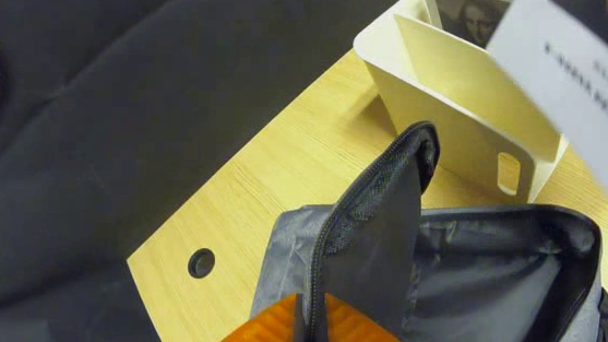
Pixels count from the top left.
the bookshelf at pixel (467, 86) depth value - 391 millimetres
more distant of the spot at pixel (544, 258) / the spot at pixel (156, 67) - the spot at pixel (156, 67)
the grey schoolbag at pixel (477, 293) or the spot at pixel (291, 283) farther away - the spot at pixel (291, 283)
lens-to-spot at pixel (273, 48) distance - 540 millimetres
